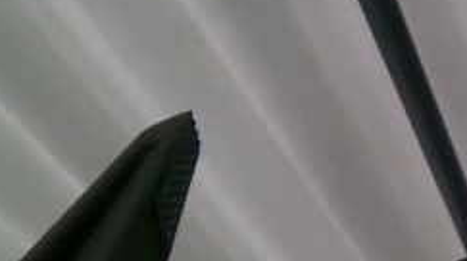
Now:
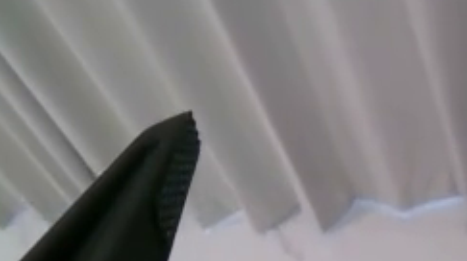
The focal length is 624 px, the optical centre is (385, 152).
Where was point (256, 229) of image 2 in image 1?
out of view
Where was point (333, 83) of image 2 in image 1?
[221, 218]
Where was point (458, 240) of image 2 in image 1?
out of view
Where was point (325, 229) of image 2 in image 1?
out of view
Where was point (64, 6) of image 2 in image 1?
out of view
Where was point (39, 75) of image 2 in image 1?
out of view
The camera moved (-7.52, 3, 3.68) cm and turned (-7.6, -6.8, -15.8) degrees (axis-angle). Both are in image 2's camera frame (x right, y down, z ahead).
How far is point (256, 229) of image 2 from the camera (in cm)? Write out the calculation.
Same point in image 1: out of view, so can't triangulate
Depth ≈ 148.1 cm
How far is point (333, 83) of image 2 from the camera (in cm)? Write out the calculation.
Same point in image 1: (221, 218)
Lens distortion: small
Without the rotation = (221, 218) rotated by (7.6, 6.8, 15.8) degrees = (297, 99)
Disparity in x = 297 − 333 = -36 px
Pixels from centre = 297 − 385 = -88 px
Depth = (focal length × move right − pixels from centre × move ahead) / disparity = (624 × (-7.52) − (-88) × 3.68) / (-36) = (-4692.48 − (-323.84)) / (-36) = -4368.64 / (-36) = 121.4 cm
